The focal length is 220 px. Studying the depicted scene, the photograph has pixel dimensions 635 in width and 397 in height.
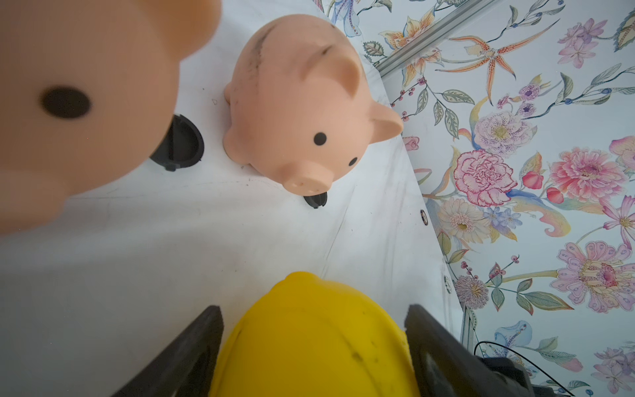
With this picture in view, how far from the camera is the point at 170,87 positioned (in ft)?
0.224

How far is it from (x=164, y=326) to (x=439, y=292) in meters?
0.540

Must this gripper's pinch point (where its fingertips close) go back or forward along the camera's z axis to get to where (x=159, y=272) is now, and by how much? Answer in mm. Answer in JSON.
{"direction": "forward", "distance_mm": 19}

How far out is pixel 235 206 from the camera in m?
0.161

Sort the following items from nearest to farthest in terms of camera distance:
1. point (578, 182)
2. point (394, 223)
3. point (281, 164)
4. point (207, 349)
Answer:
point (207, 349)
point (281, 164)
point (394, 223)
point (578, 182)

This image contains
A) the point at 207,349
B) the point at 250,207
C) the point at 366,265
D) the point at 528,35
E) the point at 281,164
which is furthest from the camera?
the point at 528,35

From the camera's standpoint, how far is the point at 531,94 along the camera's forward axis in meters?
0.557

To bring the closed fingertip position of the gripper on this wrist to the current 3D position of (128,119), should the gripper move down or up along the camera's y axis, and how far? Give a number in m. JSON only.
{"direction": "up", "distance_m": 0.068}

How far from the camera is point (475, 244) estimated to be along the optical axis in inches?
25.16

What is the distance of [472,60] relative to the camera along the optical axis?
622 mm

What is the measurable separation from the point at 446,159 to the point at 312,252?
62.8 cm

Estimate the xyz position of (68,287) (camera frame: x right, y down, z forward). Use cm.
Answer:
(-10.0, 3.6, 9.0)

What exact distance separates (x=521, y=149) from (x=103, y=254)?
2.617ft

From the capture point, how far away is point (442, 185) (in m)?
0.680

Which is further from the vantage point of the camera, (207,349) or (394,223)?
(394,223)

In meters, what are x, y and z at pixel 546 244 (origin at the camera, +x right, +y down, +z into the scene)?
(0.581, 0.120, 0.556)

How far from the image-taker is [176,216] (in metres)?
0.129

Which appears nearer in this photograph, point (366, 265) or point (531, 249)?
point (366, 265)

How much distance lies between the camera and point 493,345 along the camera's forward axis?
0.627m

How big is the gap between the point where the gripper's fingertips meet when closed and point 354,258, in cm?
17.6

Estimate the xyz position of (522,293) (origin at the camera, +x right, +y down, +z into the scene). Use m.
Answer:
(0.550, 0.249, 0.587)

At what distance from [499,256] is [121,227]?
79.8 centimetres

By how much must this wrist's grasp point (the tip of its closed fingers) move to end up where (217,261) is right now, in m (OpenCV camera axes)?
(-0.061, -0.011, 0.043)

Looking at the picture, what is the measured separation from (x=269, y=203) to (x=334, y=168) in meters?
0.069

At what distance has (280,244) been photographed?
0.595ft

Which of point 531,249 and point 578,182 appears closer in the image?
point 578,182

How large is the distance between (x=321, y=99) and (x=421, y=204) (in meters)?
0.568
